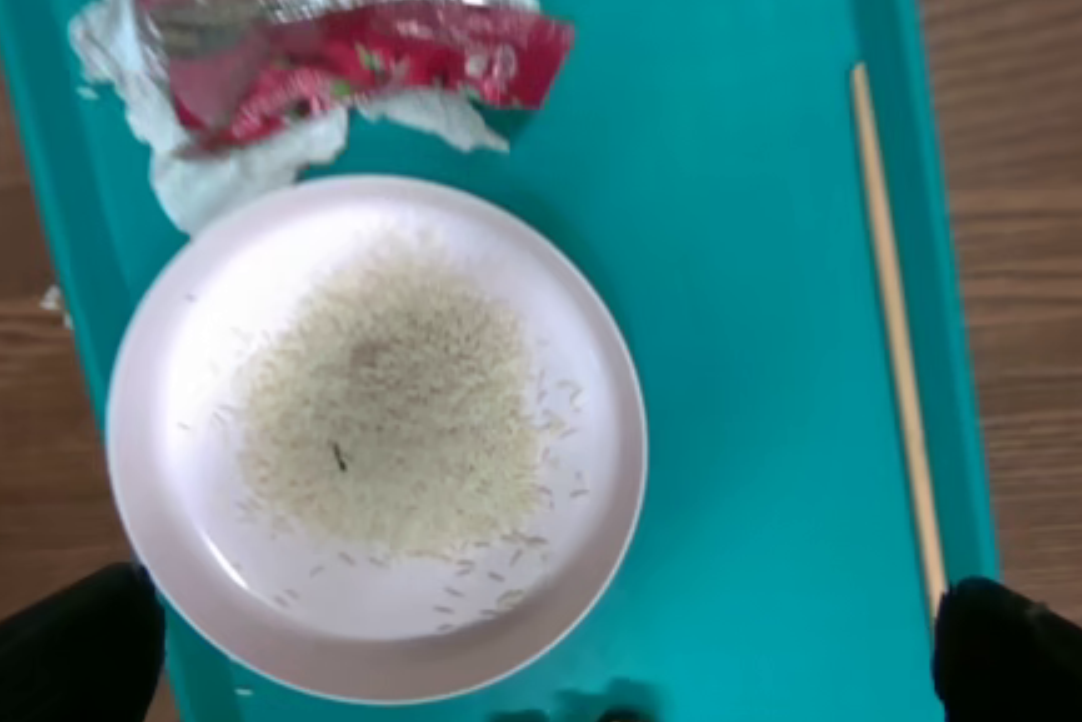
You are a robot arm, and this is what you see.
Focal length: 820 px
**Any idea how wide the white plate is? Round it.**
~18 centimeters

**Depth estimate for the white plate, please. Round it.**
~30 centimeters

